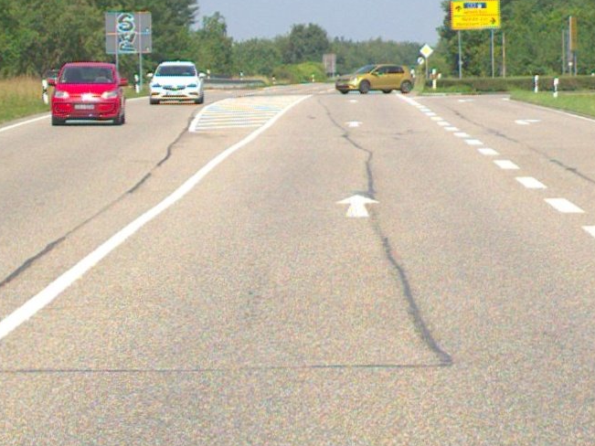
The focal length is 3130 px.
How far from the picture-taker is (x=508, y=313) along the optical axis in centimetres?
1924

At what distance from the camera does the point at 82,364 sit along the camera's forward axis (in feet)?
53.9

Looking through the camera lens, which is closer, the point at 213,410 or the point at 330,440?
the point at 330,440

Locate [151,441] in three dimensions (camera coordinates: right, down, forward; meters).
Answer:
(-0.60, 0.89, 12.95)

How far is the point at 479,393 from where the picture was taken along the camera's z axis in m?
14.7

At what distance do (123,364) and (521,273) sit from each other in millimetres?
6991

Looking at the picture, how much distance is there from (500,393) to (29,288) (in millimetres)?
7706

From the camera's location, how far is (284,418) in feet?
45.2

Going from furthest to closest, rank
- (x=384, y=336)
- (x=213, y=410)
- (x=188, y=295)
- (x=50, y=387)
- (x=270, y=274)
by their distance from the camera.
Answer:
(x=270, y=274) > (x=188, y=295) > (x=384, y=336) > (x=50, y=387) > (x=213, y=410)

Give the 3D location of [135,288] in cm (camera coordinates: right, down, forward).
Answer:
(-113, 45, 2194)

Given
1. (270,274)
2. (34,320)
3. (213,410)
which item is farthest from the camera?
(270,274)

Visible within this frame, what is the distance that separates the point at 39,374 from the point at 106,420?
2.11 meters

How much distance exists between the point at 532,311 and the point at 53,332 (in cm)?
310

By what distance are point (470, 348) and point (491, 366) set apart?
3.22 ft

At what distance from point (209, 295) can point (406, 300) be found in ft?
4.68

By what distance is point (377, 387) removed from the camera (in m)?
15.0

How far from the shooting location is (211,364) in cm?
1644

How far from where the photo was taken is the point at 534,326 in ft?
60.6

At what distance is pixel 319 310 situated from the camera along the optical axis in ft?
64.8

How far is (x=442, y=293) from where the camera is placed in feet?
68.6

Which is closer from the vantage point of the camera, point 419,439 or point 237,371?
point 419,439

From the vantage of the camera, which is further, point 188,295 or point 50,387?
point 188,295

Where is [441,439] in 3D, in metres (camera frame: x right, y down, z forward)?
(0.60, 0.88, 12.95)
